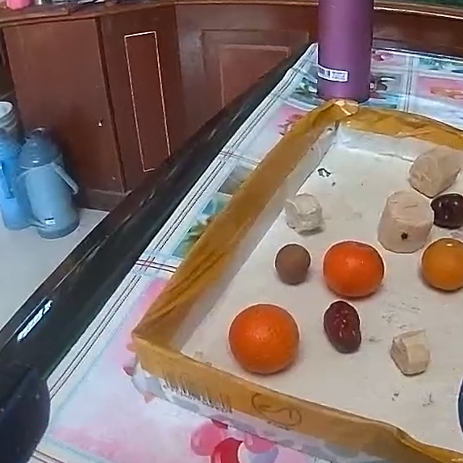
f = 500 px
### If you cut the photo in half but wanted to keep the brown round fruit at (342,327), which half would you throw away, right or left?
Left.

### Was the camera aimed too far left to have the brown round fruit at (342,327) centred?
Yes.

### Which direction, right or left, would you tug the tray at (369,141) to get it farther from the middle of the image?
Right.

